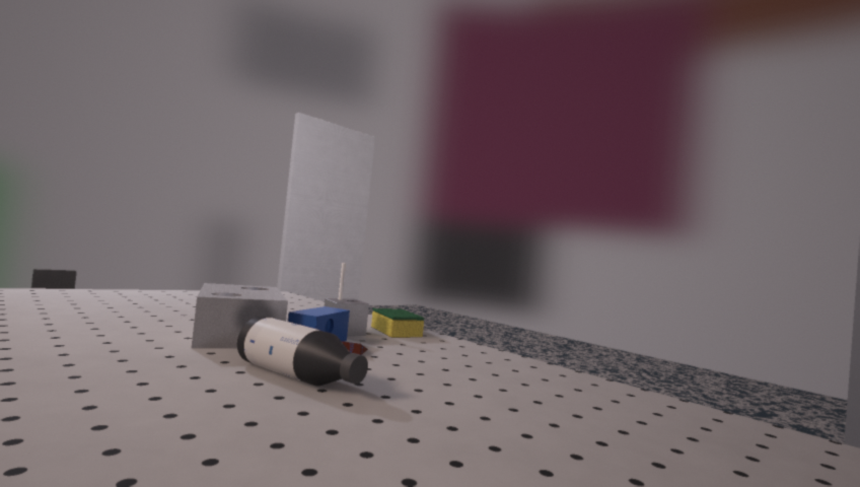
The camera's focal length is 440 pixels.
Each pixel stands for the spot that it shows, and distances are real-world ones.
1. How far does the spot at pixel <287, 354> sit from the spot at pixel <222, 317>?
7.2 in.
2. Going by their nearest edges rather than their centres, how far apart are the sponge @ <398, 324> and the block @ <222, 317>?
7.4 in.
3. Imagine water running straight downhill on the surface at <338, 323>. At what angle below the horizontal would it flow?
89 deg.
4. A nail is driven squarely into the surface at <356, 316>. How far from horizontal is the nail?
0 deg.
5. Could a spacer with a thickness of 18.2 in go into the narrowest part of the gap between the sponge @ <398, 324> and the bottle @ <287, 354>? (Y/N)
N.
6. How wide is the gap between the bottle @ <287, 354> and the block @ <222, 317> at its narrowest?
2.3 in.
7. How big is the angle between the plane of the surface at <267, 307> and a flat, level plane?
90 deg.
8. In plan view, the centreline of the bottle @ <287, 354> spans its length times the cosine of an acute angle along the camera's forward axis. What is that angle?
56 deg.
